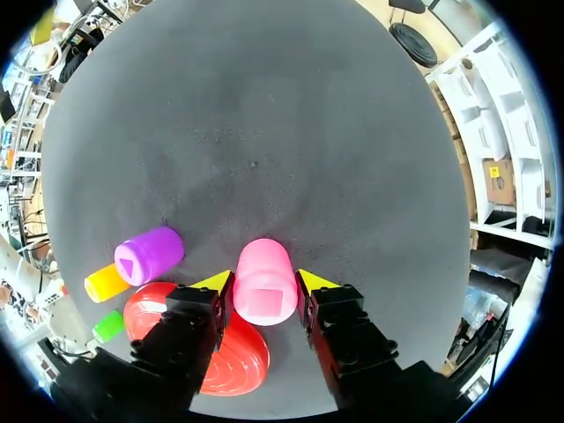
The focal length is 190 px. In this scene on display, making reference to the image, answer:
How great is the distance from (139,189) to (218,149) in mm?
86

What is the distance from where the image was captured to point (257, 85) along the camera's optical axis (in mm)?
127

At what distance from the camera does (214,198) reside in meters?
0.135

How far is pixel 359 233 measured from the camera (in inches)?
5.07

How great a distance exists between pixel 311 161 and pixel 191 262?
0.124 metres

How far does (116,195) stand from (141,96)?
10.7 centimetres

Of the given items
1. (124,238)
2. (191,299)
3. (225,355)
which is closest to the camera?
(191,299)

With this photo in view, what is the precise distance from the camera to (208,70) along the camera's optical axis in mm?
128

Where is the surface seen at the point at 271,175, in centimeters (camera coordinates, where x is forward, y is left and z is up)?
(13.1, 0.0, 2.1)

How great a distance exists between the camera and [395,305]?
0.130 m

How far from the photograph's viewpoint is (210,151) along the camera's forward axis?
133 millimetres

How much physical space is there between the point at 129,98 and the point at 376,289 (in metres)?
0.314

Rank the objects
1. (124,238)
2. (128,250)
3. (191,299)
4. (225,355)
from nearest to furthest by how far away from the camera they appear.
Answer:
(191,299)
(128,250)
(225,355)
(124,238)

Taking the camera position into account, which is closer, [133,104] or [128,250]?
[128,250]

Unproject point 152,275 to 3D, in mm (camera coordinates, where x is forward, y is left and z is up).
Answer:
(105, 83, -49)

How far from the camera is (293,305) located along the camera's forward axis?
8.2 cm

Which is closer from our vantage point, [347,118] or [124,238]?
[347,118]

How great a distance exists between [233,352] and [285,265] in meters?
0.101

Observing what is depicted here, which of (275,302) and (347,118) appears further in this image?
(347,118)

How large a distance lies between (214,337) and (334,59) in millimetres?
211

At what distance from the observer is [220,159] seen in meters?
0.133

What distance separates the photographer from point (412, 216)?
4.88 inches

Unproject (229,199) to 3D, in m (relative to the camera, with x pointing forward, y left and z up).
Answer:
(0.134, 0.031, 0.005)
